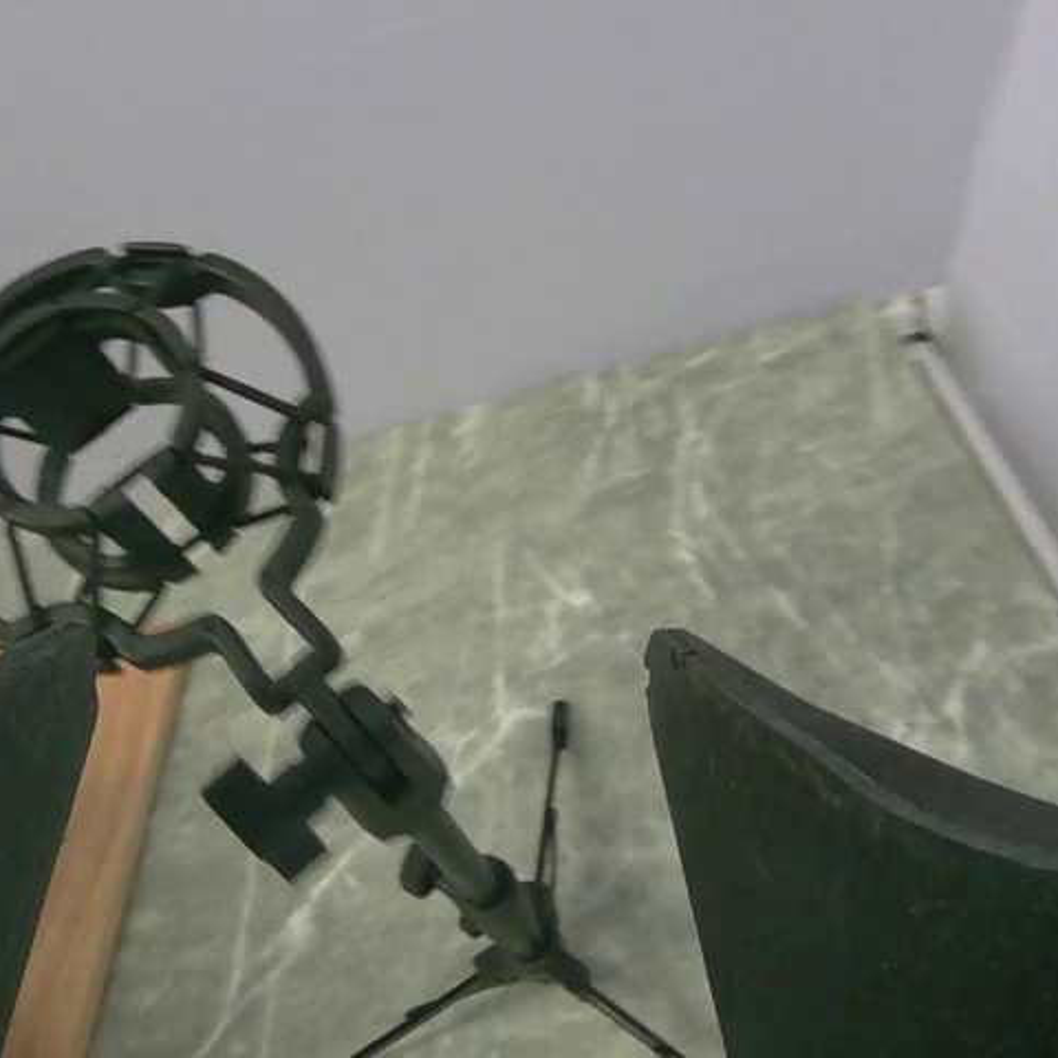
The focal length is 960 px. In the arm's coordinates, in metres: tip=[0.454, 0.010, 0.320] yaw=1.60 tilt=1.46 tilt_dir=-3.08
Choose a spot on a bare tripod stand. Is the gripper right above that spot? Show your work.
Bare tripod stand: pixel (31, 369)
Spot straight below the gripper: (416, 718)
Gap right in the picture ≈ -0.077 m
Gap up in the picture ≈ 0.073 m
Picture right, in the arm's axes = (cos(yaw), sin(yaw)) = (cos(1.60), sin(1.60)) = (-0.029, 1.000)
Picture up, in the arm's axes = (-sin(yaw), cos(yaw)) = (-1.000, -0.029)
Move = gap right × picture right + gap up × picture up = -0.077 × (-0.029, 1.000) + 0.073 × (-1.000, -0.029) = (-0.071, -0.079) m
Target = tip + move = (0.454, 0.010) + (-0.071, -0.079) = (0.383, -0.069) m
Distance to move = √((-0.071)² + (-0.079)²) = 0.106 m
Lined up (within 0.02 m)? 0.106 ≥ 0.02, so no
